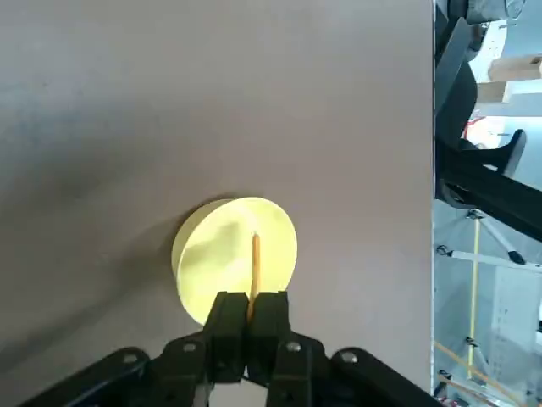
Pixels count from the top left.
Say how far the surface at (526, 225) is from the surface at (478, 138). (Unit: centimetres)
129.1 centimeters
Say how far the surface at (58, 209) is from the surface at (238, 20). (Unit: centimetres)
20.8 centimeters
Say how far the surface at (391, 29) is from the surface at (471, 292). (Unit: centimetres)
287.5 centimeters
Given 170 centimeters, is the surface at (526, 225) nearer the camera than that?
yes
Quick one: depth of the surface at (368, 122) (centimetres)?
40.8 centimeters
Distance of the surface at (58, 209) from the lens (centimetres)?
23.0 centimeters
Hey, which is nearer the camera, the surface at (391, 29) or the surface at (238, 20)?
the surface at (238, 20)
